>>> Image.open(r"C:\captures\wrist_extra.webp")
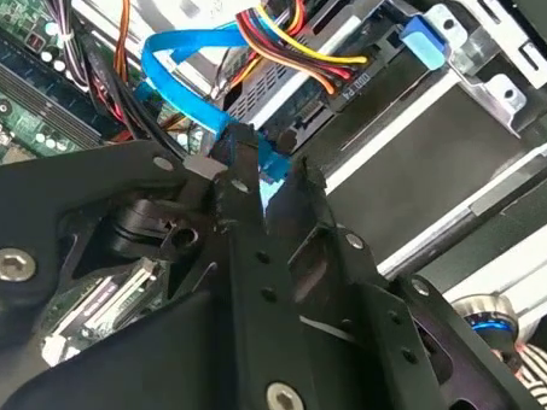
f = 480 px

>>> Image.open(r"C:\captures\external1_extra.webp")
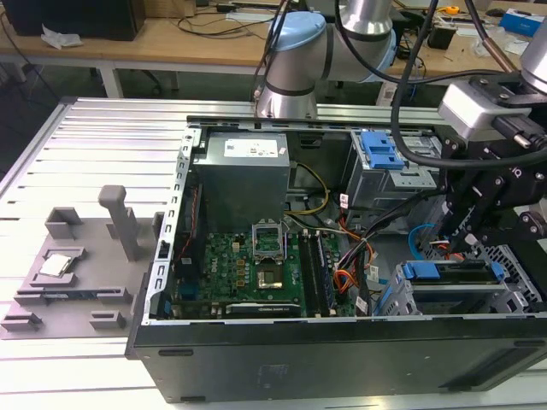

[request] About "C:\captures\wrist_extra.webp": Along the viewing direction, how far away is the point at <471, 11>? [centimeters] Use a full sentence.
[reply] The point at <471, 11> lies at roughly 15.0 centimetres from the camera.
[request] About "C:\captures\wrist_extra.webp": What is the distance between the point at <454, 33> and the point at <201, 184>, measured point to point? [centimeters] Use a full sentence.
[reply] As the crow flies, the point at <454, 33> to the point at <201, 184> is 10.5 centimetres.
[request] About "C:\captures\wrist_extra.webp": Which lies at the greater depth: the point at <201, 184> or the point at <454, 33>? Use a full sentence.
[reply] As for the point at <201, 184> and the point at <454, 33>, the farther away is the point at <454, 33>.
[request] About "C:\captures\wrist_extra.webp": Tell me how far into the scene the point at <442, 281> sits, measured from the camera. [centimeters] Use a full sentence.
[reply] The z-distance from the camera to the point at <442, 281> is 20.3 centimetres.
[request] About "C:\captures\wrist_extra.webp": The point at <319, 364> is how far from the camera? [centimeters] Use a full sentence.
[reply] The estimated depth of the point at <319, 364> from the camera is 8.3 centimetres.
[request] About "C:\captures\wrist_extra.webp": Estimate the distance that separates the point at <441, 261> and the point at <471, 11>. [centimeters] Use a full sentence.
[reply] As the crow flies, the point at <441, 261> to the point at <471, 11> is 9.5 centimetres.
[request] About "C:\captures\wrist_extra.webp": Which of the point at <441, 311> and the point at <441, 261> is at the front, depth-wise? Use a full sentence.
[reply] In the depth comparison of the point at <441, 311> and the point at <441, 261>, the closer one is the point at <441, 311>.
